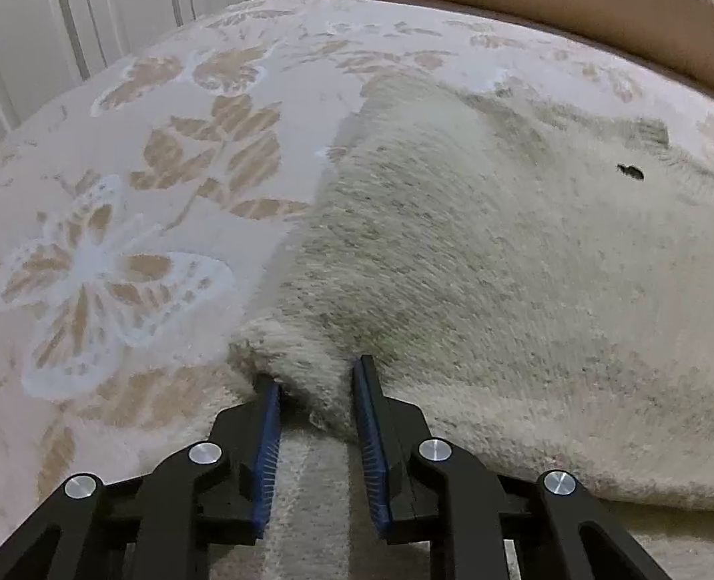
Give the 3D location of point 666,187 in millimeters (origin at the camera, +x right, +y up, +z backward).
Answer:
(173, 53, -175)

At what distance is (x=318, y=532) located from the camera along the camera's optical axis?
0.290ft

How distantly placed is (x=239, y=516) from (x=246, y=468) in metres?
0.01

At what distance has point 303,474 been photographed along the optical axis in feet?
0.32

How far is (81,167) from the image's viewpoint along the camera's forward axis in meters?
0.19

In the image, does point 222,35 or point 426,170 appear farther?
point 222,35

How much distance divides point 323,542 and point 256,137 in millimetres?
189

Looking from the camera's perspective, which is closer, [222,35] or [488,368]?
[488,368]

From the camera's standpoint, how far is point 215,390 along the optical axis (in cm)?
11.3

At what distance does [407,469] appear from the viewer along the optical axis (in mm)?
79

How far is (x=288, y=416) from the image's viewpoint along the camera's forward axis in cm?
11.0

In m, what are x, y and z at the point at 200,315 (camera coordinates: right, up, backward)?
(-0.052, -0.009, -0.130)

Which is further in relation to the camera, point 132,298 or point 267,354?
point 132,298

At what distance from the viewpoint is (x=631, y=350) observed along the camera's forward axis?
4.45 inches

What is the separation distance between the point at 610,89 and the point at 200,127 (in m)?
0.34

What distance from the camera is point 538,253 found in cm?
13.4

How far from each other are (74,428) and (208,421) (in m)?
0.05

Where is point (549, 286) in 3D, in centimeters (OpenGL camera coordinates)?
(6.5, 0.1, -12.8)

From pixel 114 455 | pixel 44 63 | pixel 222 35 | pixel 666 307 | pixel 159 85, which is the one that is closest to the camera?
pixel 114 455

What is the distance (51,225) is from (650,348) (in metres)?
0.26

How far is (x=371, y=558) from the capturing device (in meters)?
0.09

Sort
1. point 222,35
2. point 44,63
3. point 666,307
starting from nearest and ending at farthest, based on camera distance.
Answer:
point 666,307, point 222,35, point 44,63
